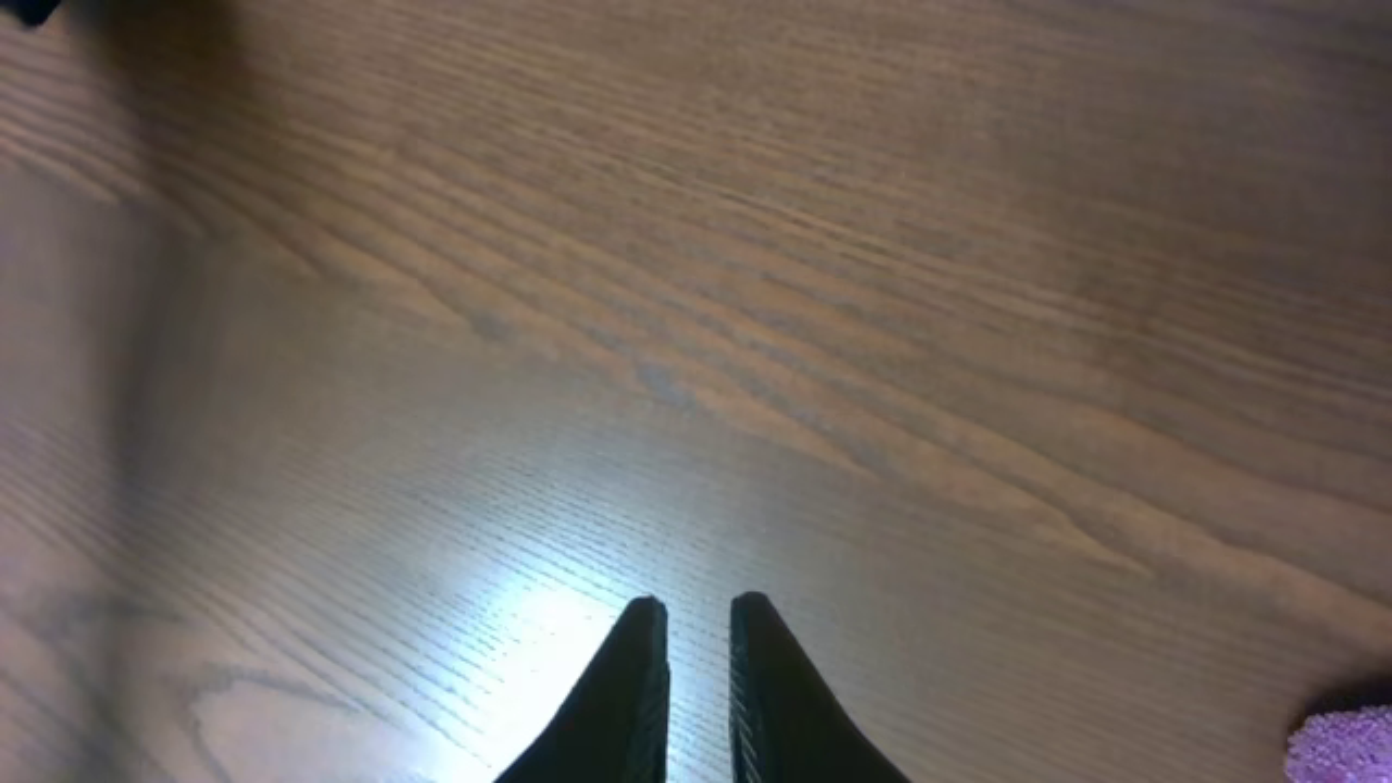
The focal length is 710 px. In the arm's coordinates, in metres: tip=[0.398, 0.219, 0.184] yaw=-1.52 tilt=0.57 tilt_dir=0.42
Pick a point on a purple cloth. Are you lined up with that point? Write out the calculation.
Purple cloth: at (1340, 742)
Where the gripper would land: (799, 522)
Gap right in the image ≈ 0.173 m
Gap up in the image ≈ -0.065 m
Image right, in the arm's axes = (cos(yaw), sin(yaw)) = (cos(-1.52), sin(-1.52)) = (0.051, -0.999)
Image up, in the arm's axes = (-sin(yaw), cos(yaw)) = (0.999, 0.051)
Move = gap right × image right + gap up × image up = 0.173 × (0.051, -0.999) + (-0.065) × (0.999, 0.051) = (-0.056, -0.176) m
New position = tip + move = (0.398, 0.219) + (-0.056, -0.176) = (0.342, 0.043) m
Distance to move = √((-0.056)² + (-0.176)²) = 0.185 m
Lined up (within 0.02 m)? 0.185 ≥ 0.02, so no
